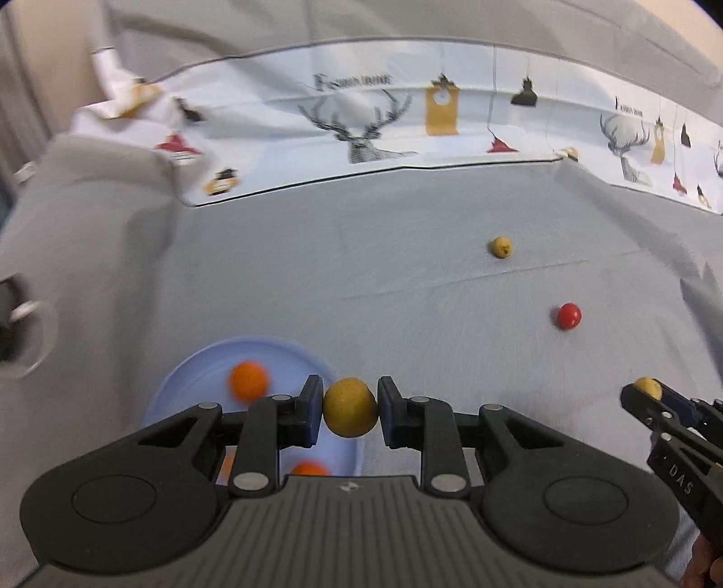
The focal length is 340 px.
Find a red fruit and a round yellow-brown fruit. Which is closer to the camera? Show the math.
Red fruit: at (568, 315), depth ≈ 33.5 cm
Round yellow-brown fruit: at (350, 407), depth ≈ 12.4 cm
Depths: 12.4 < 33.5
Closer to the camera: round yellow-brown fruit
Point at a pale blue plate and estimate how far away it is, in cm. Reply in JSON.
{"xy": [199, 367], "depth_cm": 29.7}
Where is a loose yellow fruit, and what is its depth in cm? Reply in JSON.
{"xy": [500, 247], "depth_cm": 39.3}
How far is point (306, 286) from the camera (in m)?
0.380
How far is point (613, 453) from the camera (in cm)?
25.5
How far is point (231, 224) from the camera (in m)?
0.435
